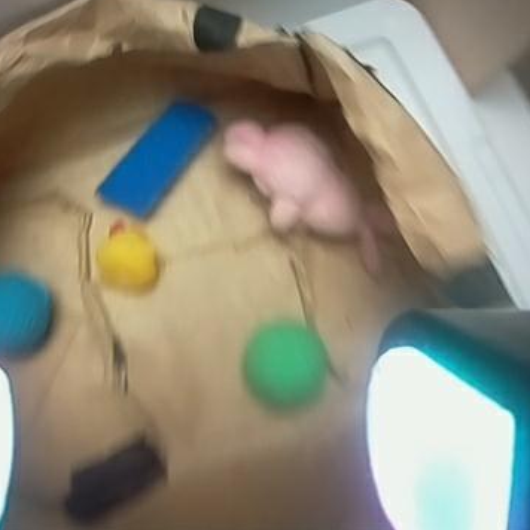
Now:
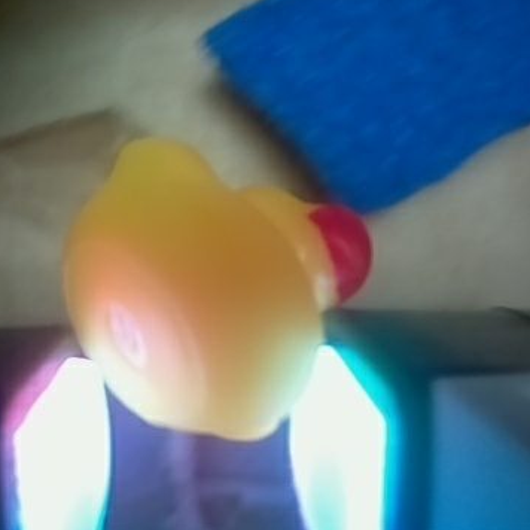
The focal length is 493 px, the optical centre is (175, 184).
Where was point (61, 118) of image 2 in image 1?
[44, 193]
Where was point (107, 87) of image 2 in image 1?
[56, 183]
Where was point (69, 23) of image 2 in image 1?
[43, 168]
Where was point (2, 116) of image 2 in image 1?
[28, 195]
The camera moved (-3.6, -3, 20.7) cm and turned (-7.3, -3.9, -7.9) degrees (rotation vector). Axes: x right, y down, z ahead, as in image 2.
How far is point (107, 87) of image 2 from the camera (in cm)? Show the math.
Match in image 1: (56, 183)
Lens distortion: small
Without the rotation = (56, 183) rotated by (7.3, 3.9, 7.9) degrees = (95, 106)
Parallax in y = 106 - 87 = 19 px
Pixels from centre = 106 - 184 = -78 px
Depth = (focal length · move down - pixels from centre · move ahead) / parallax = (493 · (-3) - (-78) · 20.7) / 19 = (-1479 - (-1614.6)) / 19 = 135.6 / 19 = 7.1 cm
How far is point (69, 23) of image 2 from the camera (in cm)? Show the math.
Match in image 1: (43, 168)
Lens distortion: small
Without the rotation = (43, 168) rotated by (7.3, 3.9, 7.9) degrees = (84, 90)
Parallax in y = 90 - 23 = 67 px
Pixels from centre = 90 - 184 = -94 px
Depth = (focal length · move down - pixels from centre · move ahead) / parallax = (493 · (-3) - (-94) · 20.7) / 67 = (-1479 - (-1945.8)) / 67 = 466.8 / 67 = 7.0 cm
